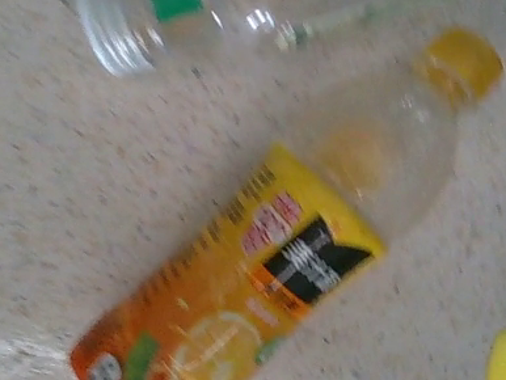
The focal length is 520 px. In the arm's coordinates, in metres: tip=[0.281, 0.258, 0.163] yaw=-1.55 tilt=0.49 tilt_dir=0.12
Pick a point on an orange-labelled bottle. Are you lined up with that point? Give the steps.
Orange-labelled bottle: at (256, 313)
Spot straight below the gripper: (244, 273)
Offset right in the picture ≈ 0.005 m
Offset up in the picture ≈ -0.015 m
Picture right, in the arm's axes = (cos(yaw), sin(yaw)) = (cos(-1.55), sin(-1.55)) = (0.021, -1.000)
Picture up, in the arm's axes = (-sin(yaw), cos(yaw)) = (1.000, 0.021)
Move = offset right * picture right + offset up * picture up = 0.005 * (0.021, -1.000) + (-0.015) * (1.000, 0.021) = (-0.015, -0.005) m
Target = tip + move = (0.281, 0.258) + (-0.015, -0.005) = (0.266, 0.253) m
Length of the move = sqrt((-0.015)^2 + (-0.005)^2) = 0.016 m
Lined up (within 0.02 m)? 0.016 < 0.02, so yes
